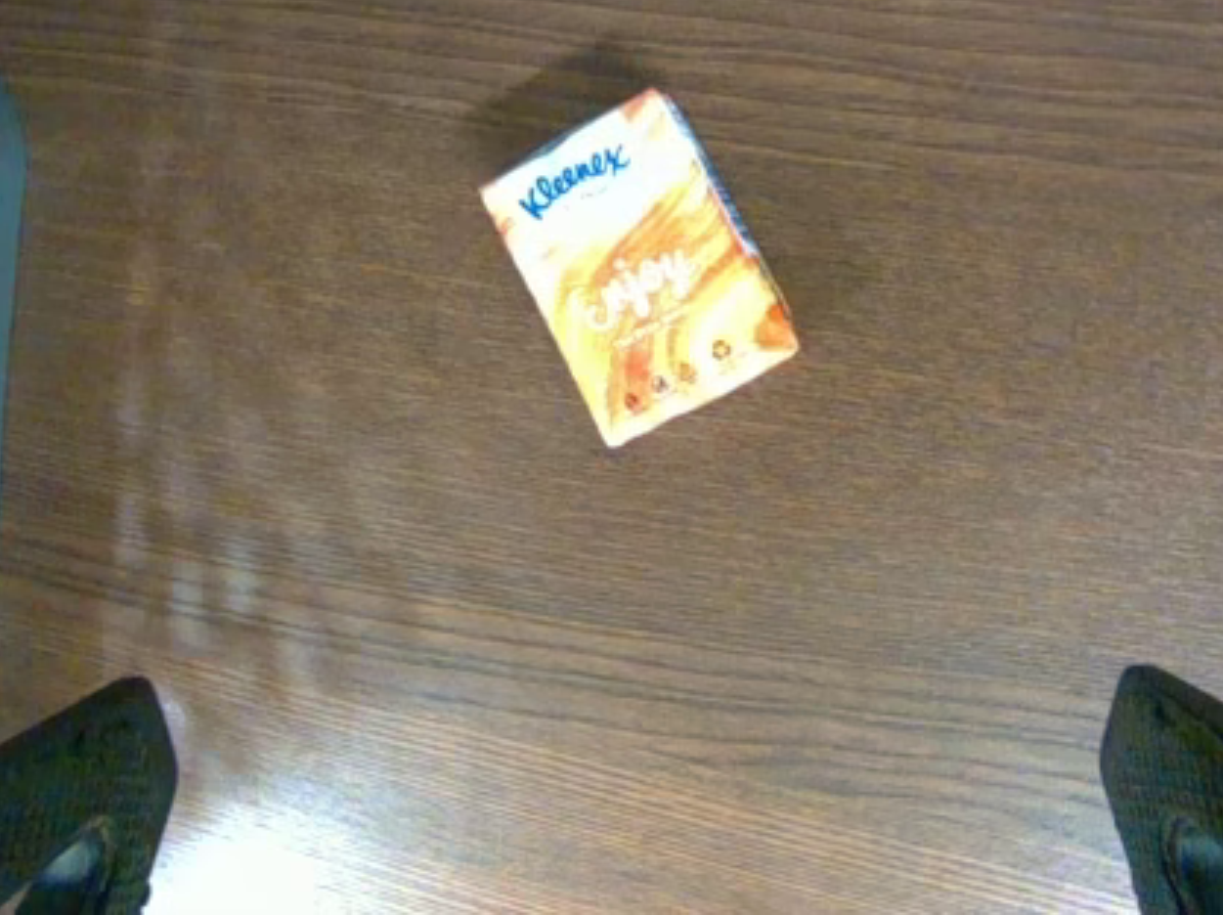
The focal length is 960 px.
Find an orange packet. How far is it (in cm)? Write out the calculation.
Location: (614, 212)
Edge pixels: (574, 134), (709, 400)
Apparent size = sqrt((709 - 574)**2 + (400 - 134)**2) = 298 px
Real size ~ 7.3 cm
Depth = focal length * real size / apparent size = 960 * 7.3 / 298 = 23.5 cm
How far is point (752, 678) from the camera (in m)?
0.263
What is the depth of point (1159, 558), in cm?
23.7
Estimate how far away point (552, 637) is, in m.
0.275
